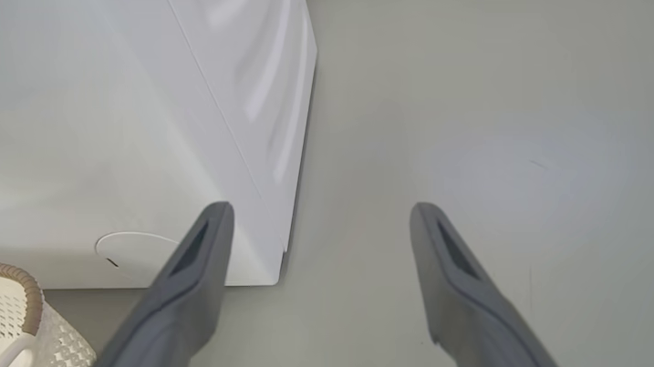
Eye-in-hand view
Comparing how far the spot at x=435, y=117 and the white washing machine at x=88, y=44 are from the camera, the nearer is the white washing machine at x=88, y=44.
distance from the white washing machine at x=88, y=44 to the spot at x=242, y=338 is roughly 0.305 meters
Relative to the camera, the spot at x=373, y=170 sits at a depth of 0.522 meters.
